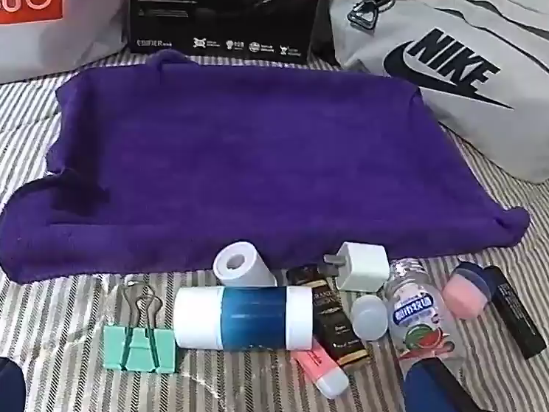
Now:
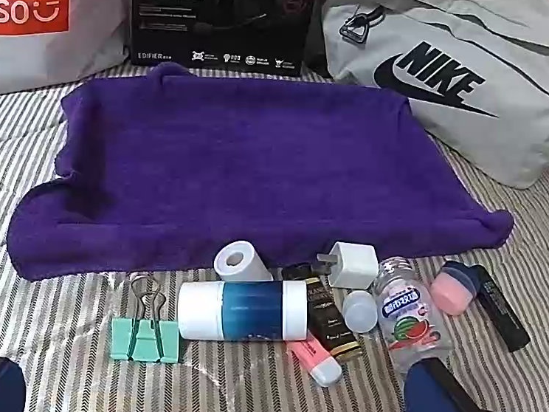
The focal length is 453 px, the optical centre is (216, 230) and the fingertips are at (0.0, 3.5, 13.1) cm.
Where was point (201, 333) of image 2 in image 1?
[199, 341]
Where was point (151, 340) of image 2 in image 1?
[146, 349]
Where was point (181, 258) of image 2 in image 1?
[179, 259]
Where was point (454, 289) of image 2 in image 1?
[467, 291]
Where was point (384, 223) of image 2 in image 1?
[395, 221]
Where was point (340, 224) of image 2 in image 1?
[349, 223]
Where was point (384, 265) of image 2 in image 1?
[395, 267]
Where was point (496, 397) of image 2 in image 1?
[510, 408]
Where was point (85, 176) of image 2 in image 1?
[79, 173]
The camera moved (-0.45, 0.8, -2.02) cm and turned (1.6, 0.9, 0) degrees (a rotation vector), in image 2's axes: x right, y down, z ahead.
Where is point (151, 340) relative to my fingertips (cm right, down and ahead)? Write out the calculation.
In image 1: (146, 349)
Lens distortion: small
Corrected for the turn = (146, 349) rotated by (-1.6, -0.9, 0) degrees = (138, 363)
Disparity in y = 363 - 340 = 23 px
Pixels from centre = 363 - 230 = 133 px
Depth = (focal length * move down - pixels from centre * move ahead) / disparity = (453 * 0.8 - 133 * (-2.02)) / 23 = (362.4 - (-268.66)) / 23 = 631.06 / 23 = 27.4 cm
Right of the camera: about -4.0 cm
Down from the camera: about 6.8 cm
Offset = (right, down, depth) - fingertips = (-4.0, 6.8, 27.4) - (0.0, 3.5, 13.1) = (-4.0, 3.3, 14.3) cm
Would the fingertips close on that exact spot? no
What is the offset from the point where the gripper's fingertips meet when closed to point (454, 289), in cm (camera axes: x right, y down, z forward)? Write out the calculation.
In image 1: (467, 291)
Lens distortion: too large to triangulate
Estimated depth: about 30.3 cm
Right of the camera: about 17.8 cm
Down from the camera: about 4.3 cm
Offset = (right, down, depth) - fingertips = (17.8, 4.3, 30.3) - (0.0, 3.5, 13.1) = (17.8, 0.8, 17.2) cm
Would the fingertips close on that exact spot? no
